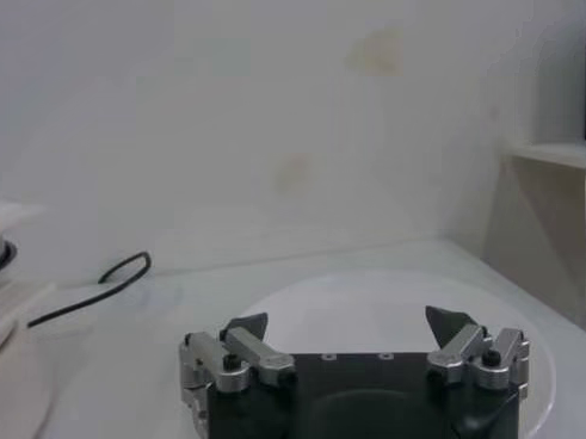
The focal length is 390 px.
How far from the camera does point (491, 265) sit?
73.7cm

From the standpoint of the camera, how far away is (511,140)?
672mm

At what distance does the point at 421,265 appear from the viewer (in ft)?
1.969

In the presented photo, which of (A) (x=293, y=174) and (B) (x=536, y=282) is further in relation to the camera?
(B) (x=536, y=282)

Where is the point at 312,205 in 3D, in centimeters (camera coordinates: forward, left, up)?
(65.8, -3.3, 2.2)

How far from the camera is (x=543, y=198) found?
712 mm

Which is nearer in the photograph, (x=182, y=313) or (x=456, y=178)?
(x=182, y=313)

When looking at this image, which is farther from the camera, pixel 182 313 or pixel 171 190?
pixel 171 190

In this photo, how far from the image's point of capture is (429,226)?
2.289 ft

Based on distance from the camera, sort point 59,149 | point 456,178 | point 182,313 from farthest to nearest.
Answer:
point 456,178, point 59,149, point 182,313

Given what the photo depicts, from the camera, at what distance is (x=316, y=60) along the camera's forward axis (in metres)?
0.597

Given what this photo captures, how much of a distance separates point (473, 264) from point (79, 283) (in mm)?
621

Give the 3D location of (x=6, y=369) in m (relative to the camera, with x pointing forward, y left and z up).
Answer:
(0.319, 0.219, -0.115)

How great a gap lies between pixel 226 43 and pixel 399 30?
0.264 metres

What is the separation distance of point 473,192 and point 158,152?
0.538 metres

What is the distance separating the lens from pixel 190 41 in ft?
1.872

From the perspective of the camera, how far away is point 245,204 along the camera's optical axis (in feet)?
2.113

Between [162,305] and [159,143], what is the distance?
237mm

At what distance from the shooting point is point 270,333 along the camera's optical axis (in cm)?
43.6

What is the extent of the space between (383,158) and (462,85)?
17.9 cm

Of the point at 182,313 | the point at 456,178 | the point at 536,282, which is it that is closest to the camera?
the point at 182,313

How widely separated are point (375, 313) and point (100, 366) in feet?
1.020

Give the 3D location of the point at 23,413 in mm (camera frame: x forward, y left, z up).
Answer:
(332, 216, -156)
